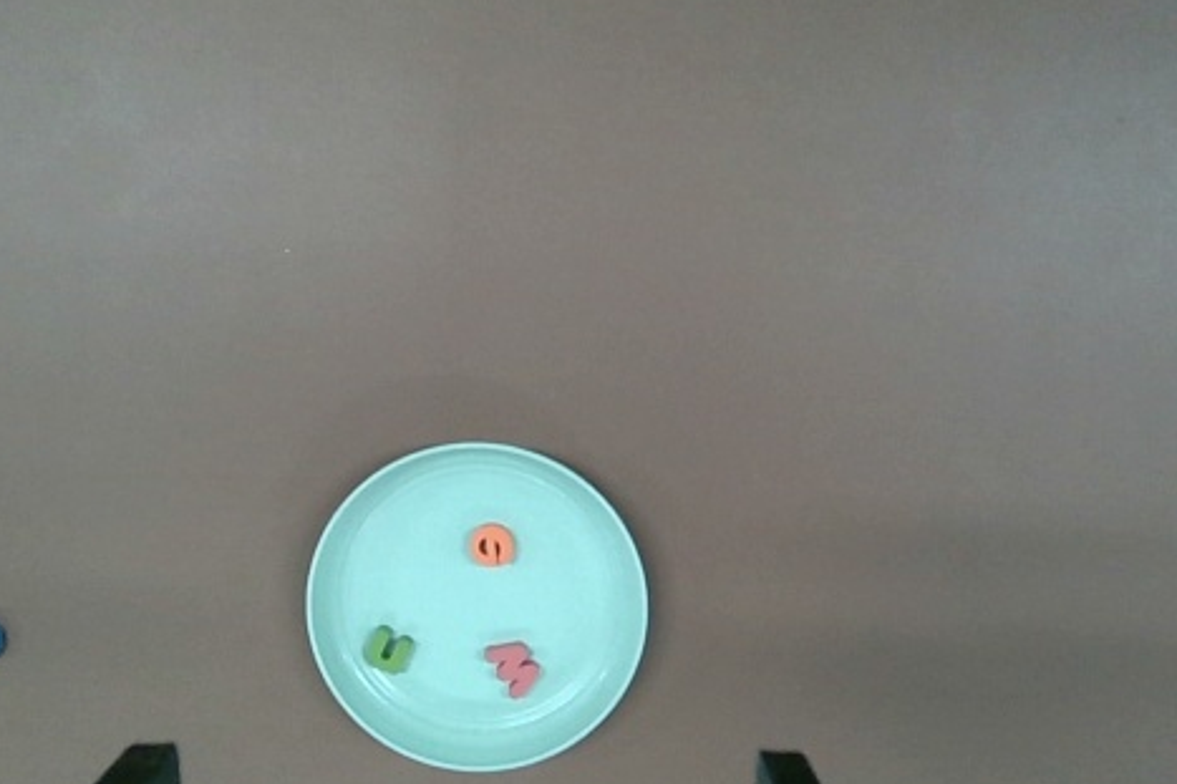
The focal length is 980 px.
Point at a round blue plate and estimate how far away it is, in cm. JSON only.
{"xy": [391, 565], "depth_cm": 58.3}
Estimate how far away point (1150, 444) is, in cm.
56.2
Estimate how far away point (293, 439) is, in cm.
58.2
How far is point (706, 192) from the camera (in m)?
0.553
